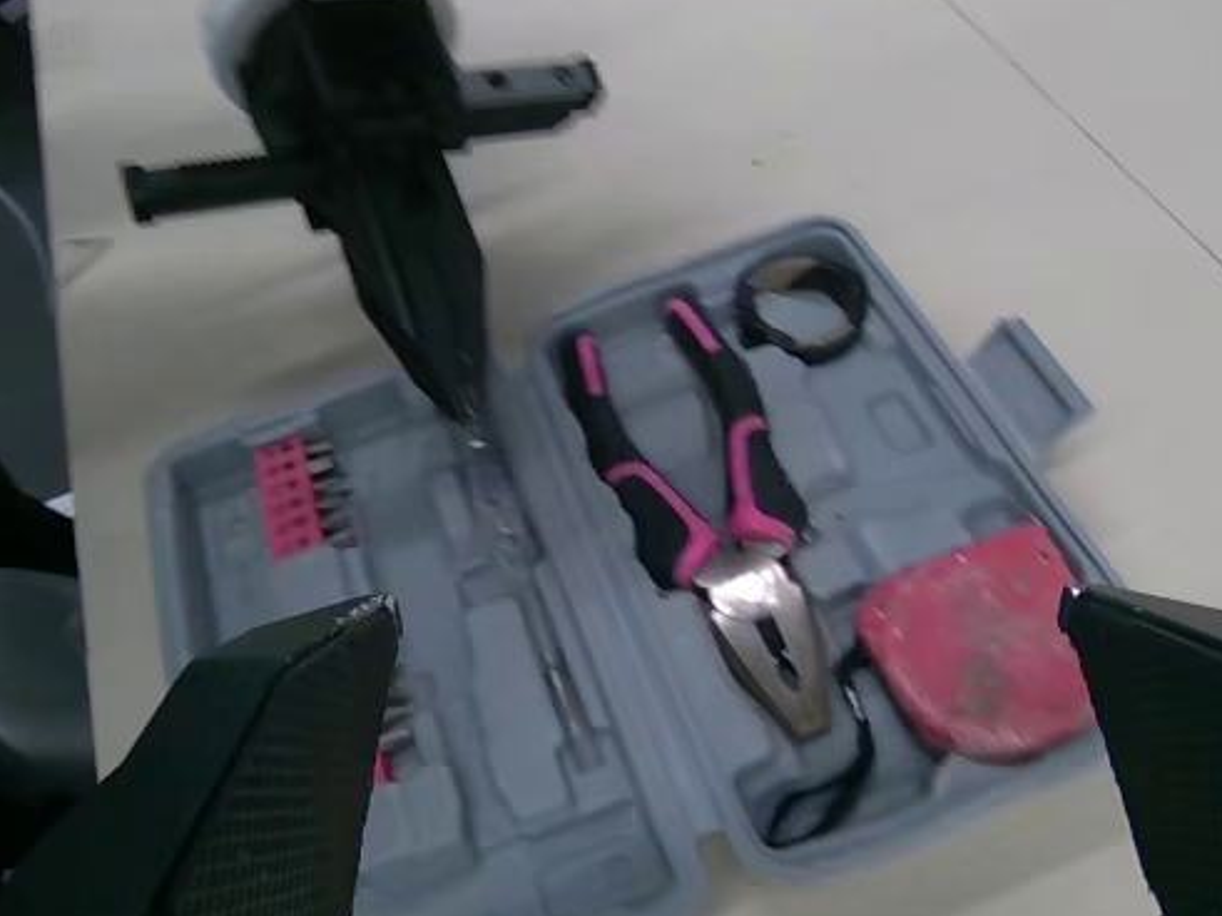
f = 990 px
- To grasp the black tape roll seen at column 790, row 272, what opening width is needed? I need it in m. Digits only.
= 0.041
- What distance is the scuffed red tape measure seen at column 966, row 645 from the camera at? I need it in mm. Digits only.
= 249
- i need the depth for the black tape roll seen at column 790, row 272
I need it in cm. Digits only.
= 33.1
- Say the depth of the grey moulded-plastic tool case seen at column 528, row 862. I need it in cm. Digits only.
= 24.2
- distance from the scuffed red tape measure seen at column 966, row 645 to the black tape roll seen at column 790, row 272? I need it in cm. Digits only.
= 14.6
